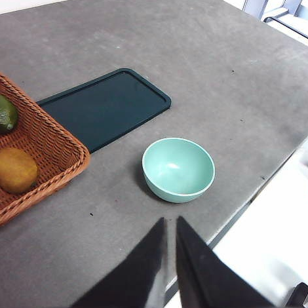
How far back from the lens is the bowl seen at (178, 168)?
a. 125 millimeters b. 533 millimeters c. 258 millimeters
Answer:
b
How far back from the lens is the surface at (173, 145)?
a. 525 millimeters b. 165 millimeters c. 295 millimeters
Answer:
a
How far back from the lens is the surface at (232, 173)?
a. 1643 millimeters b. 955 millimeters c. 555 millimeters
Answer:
c
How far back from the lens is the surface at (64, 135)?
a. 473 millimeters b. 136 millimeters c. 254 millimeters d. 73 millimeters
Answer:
a
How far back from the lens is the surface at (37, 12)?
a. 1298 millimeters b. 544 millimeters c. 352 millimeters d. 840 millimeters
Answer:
d
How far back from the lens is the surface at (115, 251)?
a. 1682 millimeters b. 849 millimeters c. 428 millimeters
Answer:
c
